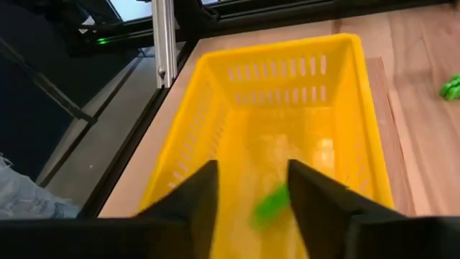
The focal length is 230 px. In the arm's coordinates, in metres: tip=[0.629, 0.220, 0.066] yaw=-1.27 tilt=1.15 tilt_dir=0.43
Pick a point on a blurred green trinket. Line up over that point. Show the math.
Blurred green trinket: pixel (271, 207)
Going straight down, the gripper lands at: (276, 219)
Error right in the image ≈ -0.003 m
Error up in the image ≈ 0.008 m
Image right, in the arm's axes = (cos(yaw), sin(yaw)) = (cos(-1.27), sin(-1.27)) = (0.296, -0.955)
Image up, in the arm's axes = (-sin(yaw), cos(yaw)) = (0.955, 0.296)
Move = error right * image right + error up * image up = -0.003 * (0.296, -0.955) + 0.008 * (0.955, 0.296) = (0.007, 0.005) m
Target = tip + move = (0.629, 0.220) + (0.007, 0.005) = (0.636, 0.225) m
Distance to move = sqrt(0.007^2 + 0.005^2) = 0.009 m
Lined up already (within 0.02 m)? 0.009 < 0.02, so yes
